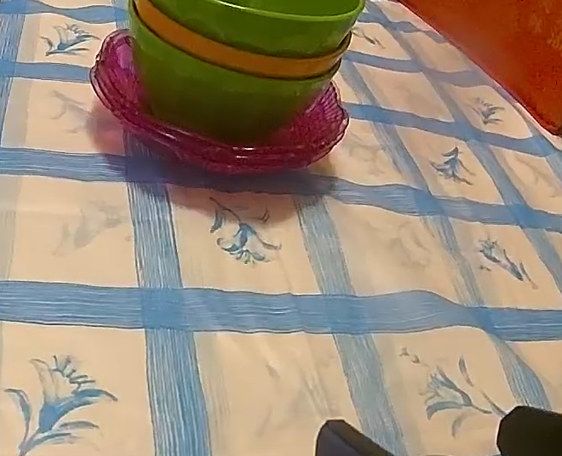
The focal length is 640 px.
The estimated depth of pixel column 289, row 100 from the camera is 40 cm.
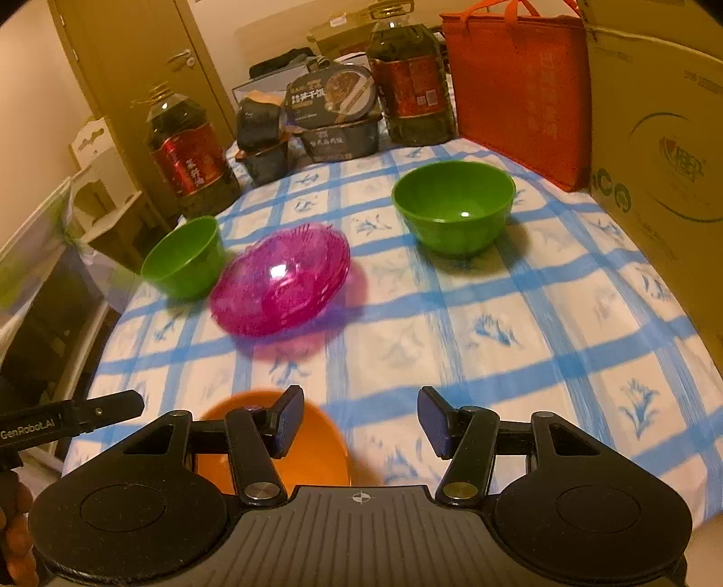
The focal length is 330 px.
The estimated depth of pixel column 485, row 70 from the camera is 45 cm.
